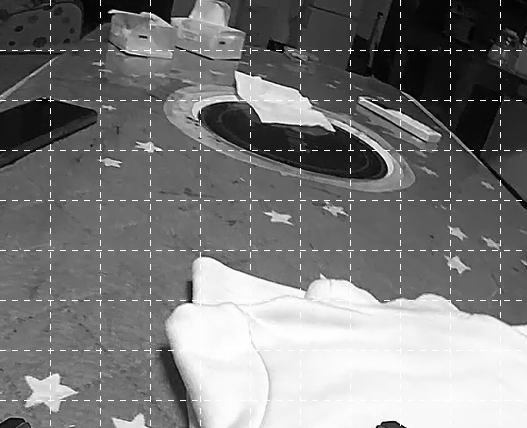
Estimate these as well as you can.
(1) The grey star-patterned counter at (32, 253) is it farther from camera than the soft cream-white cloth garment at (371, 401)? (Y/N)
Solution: Y
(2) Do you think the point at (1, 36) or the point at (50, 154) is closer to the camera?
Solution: point at (50, 154)
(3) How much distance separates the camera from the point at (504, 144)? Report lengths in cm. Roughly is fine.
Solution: 296
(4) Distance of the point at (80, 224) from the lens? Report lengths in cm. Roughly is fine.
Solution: 34
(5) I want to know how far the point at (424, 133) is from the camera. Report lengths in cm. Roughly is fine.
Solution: 81
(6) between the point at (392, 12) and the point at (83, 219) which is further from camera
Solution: point at (392, 12)
